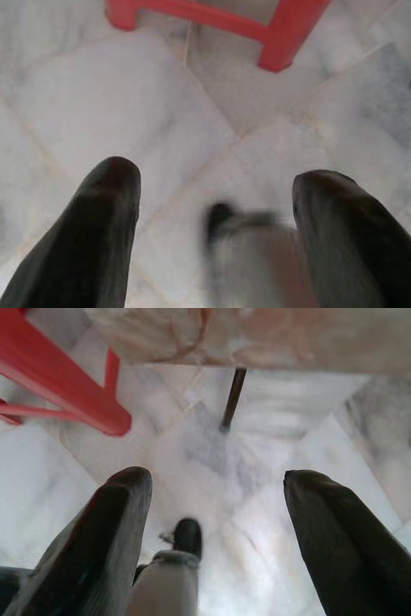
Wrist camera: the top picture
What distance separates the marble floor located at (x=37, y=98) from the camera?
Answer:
64.3cm
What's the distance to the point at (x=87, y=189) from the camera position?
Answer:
7.8cm
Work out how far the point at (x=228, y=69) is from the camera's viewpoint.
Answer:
66.4cm
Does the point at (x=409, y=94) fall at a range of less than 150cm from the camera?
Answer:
yep
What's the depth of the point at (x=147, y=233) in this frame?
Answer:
64.1cm
